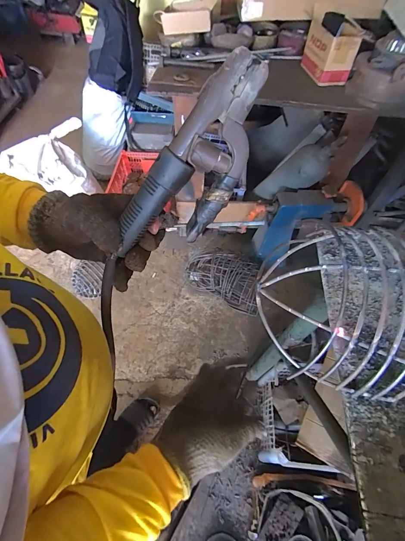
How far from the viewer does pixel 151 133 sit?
158.8 cm

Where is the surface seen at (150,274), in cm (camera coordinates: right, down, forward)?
(-27.0, 2.1, 146.2)

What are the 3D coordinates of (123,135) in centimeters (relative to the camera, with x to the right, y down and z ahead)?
(-43.3, -73.7, 154.8)

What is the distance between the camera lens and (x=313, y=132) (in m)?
1.34

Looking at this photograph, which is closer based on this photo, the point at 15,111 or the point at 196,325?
the point at 196,325

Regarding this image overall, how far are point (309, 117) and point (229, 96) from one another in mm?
1402

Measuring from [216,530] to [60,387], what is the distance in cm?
101.2

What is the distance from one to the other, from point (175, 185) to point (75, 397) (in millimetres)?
228

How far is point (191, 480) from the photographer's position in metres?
0.33

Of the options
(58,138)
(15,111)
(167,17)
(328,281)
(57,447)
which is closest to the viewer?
(57,447)

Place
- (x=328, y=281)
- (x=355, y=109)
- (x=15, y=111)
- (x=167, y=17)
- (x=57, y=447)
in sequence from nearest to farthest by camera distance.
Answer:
(x=57, y=447) < (x=328, y=281) < (x=355, y=109) < (x=167, y=17) < (x=15, y=111)

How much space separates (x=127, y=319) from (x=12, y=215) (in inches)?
41.50

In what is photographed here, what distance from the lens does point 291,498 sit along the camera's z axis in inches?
32.53

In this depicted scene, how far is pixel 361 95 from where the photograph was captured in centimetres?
97.1

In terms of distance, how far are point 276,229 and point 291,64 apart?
0.68 meters

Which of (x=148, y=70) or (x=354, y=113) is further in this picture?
(x=148, y=70)

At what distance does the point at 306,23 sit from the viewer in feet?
3.54

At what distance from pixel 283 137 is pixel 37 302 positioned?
5.536 feet

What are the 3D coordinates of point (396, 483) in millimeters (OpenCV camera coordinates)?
(211, 231, 309)

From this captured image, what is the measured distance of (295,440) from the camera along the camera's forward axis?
2.982ft

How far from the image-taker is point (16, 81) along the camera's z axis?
2123 millimetres

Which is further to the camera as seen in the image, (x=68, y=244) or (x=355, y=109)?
(x=355, y=109)

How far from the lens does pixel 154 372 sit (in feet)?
3.94
